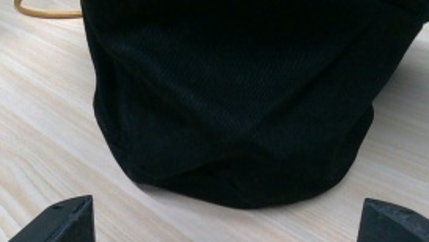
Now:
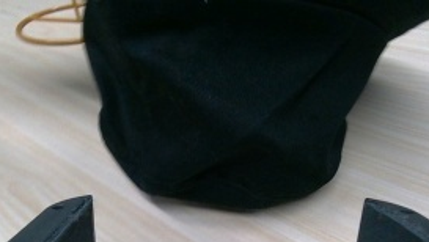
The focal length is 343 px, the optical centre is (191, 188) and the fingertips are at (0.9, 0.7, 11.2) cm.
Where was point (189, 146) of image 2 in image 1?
[179, 142]
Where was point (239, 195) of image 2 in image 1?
[232, 196]
